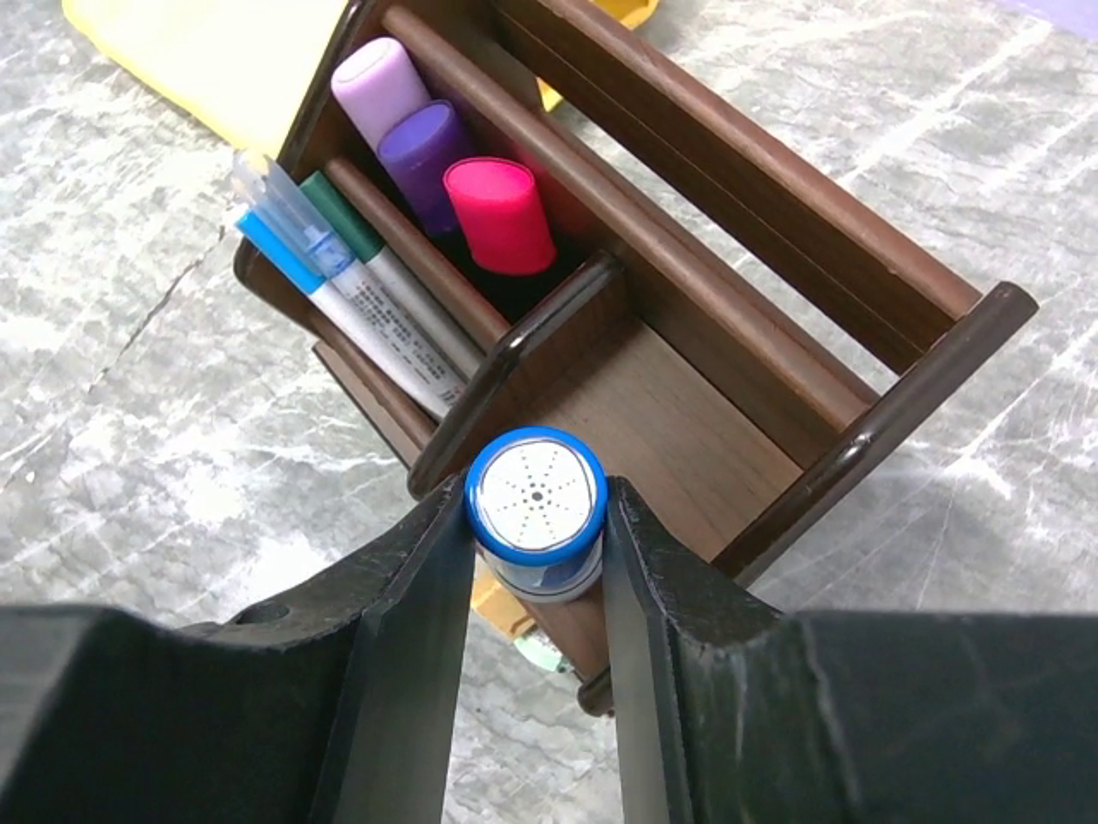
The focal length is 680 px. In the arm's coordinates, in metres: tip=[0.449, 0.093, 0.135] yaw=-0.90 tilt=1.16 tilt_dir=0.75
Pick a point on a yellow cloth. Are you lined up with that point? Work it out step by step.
Yellow cloth: pixel (234, 60)
Where the gripper would land, going straight down: (537, 491)
Offset right in the image ≈ -0.183 m
Offset up in the image ≈ 0.239 m
Image right, in the arm's axes = (cos(yaw), sin(yaw)) = (cos(-0.90), sin(-0.90)) = (0.622, -0.783)
Image up, in the arm's axes = (-sin(yaw), cos(yaw)) = (0.783, 0.622)
Move = offset right · image right + offset up · image up = -0.183 · (0.622, -0.783) + 0.239 · (0.783, 0.622) = (0.073, 0.292) m
Target = tip + move = (0.449, 0.093) + (0.073, 0.292) = (0.522, 0.385) m
Length of the move = √(0.073² + 0.292²) = 0.301 m
Lined up (within 0.02 m)? 0.301 ≥ 0.02, so no
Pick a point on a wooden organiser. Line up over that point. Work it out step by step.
Wooden organiser: pixel (704, 399)
Where the gripper would land, going straight down: (537, 491)
Offset right in the image ≈ 0.039 m
Offset up in the image ≈ 0.032 m
Image right, in the arm's axes = (cos(yaw), sin(yaw)) = (cos(-0.90), sin(-0.90)) = (0.622, -0.783)
Image up, in the arm's axes = (-sin(yaw), cos(yaw)) = (0.783, 0.622)
Move = offset right · image right + offset up · image up = 0.039 · (0.622, -0.783) + 0.032 · (0.783, 0.622) = (0.049, -0.011) m
Target = tip + move = (0.449, 0.093) + (0.049, -0.011) = (0.498, 0.082) m
Length of the move = √(0.049² + (-0.011)²) = 0.050 m
Lined up before moving (within 0.02 m)? 0.050 ≥ 0.02, so no
